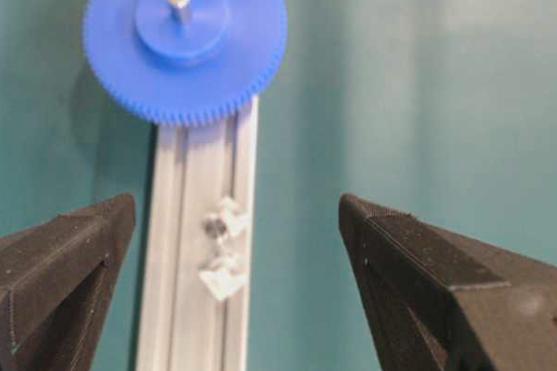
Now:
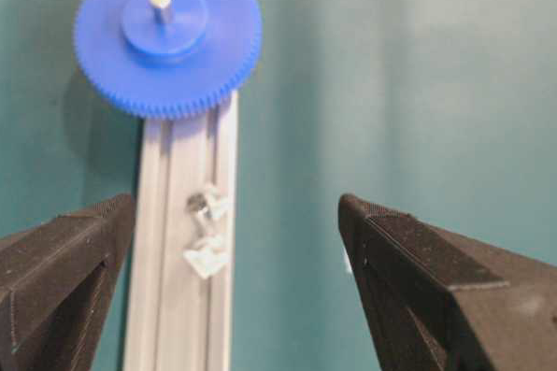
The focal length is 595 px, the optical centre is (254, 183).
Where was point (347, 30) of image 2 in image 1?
[376, 29]
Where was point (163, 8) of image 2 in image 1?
[180, 7]
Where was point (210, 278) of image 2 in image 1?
[227, 300]
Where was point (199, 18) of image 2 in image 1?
[220, 18]
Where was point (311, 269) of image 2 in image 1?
[333, 290]
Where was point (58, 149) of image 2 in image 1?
[65, 153]
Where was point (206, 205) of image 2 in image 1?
[225, 229]
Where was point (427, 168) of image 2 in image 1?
[459, 184]
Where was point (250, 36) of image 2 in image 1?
[275, 39]
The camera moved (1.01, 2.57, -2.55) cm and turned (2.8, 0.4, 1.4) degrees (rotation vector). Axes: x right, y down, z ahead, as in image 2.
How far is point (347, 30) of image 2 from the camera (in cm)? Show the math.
Same point in image 1: (376, 29)
Lens distortion: small
With the camera's turn undone = (376, 29) rotated by (-2.8, -0.4, -1.4) degrees = (367, 57)
Shift in y = 57 - 30 = 27 px
Pixels from centre = 57 - 183 = -126 px
Depth = (focal length · move down - pixels from centre · move ahead) / shift = (595 · 2.57 - (-126) · (-2.55)) / 27 = (1529.15 - 321.3) / 27 = 1207.85 / 27 = 44.7 cm
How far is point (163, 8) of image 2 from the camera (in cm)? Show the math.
Same point in image 1: (180, 7)
Lens distortion: small
With the camera's turn undone = (180, 7) rotated by (-2.8, -0.4, -1.4) degrees = (173, 40)
Shift in y = 40 - 8 = 32 px
Pixels from centre = 40 - 183 = -143 px
Depth = (focal length · move down - pixels from centre · move ahead) / shift = (595 · 2.57 - (-143) · (-2.55)) / 32 = (1529.15 - 364.65) / 32 = 1164.5 / 32 = 36.4 cm
